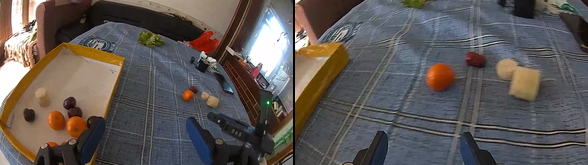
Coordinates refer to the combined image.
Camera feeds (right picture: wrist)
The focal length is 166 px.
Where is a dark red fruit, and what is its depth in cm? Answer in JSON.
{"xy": [475, 60], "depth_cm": 22.0}
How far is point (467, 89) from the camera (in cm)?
20.4
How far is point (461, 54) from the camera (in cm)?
25.2
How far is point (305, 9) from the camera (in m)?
0.970
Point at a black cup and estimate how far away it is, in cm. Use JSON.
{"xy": [524, 5], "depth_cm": 26.7}
